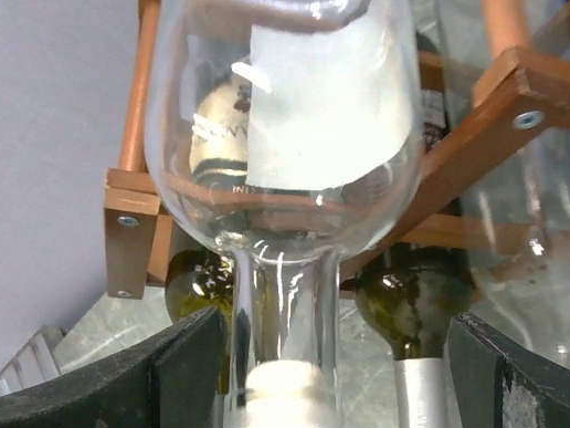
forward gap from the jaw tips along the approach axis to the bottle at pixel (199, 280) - 67 mm
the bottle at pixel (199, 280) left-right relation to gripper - left
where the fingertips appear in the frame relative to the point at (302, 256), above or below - below
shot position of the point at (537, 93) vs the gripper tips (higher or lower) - higher
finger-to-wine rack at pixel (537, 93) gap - 89 mm
